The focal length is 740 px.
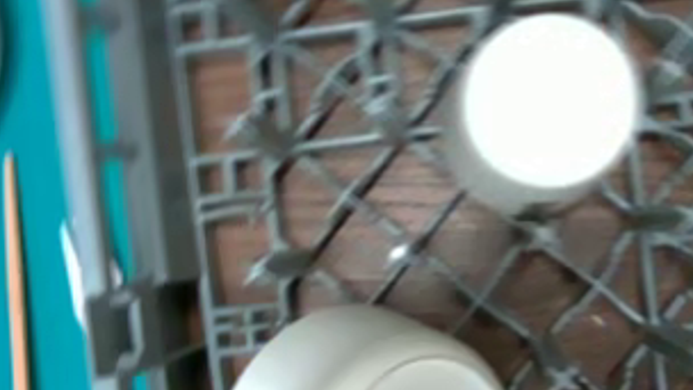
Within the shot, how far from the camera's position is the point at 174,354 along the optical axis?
1.046ft

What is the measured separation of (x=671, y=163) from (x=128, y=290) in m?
0.240

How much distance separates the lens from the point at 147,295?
0.997ft

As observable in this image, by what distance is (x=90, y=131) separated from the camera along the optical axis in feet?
0.912

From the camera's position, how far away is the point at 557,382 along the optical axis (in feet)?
1.094

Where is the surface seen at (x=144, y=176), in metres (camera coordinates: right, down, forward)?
(-0.080, -0.007, 0.316)

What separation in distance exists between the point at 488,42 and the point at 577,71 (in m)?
0.030

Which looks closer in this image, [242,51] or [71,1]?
[71,1]

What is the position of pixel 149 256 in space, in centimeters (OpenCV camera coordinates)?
(-7.8, 2.5, 31.3)

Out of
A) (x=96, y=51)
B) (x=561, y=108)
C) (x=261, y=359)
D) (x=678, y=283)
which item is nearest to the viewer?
(x=561, y=108)

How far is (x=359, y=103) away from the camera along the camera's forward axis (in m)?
0.346

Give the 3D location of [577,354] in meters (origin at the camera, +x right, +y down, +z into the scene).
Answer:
(0.109, 0.075, 0.334)

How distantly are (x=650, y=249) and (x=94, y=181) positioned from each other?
235 millimetres

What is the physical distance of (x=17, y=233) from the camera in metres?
0.380

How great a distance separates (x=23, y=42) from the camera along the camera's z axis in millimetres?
387

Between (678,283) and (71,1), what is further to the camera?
(678,283)

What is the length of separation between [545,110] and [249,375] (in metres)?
0.139

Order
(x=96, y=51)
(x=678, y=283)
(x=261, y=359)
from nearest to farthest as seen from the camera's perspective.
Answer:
(x=261, y=359), (x=678, y=283), (x=96, y=51)

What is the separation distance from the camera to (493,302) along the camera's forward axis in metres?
0.337

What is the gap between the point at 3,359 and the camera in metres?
0.381

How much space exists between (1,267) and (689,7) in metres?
0.350

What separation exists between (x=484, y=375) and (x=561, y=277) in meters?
0.085

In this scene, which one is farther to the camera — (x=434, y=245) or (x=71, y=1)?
(x=434, y=245)
